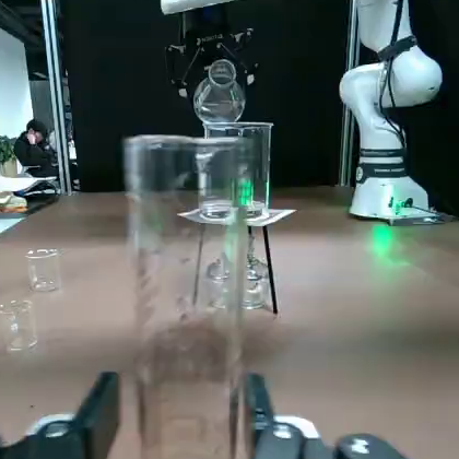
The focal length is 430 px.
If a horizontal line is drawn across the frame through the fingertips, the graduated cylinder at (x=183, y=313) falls above it.
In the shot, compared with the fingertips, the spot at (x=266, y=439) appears lower.
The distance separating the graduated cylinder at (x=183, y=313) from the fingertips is 2.0 in.
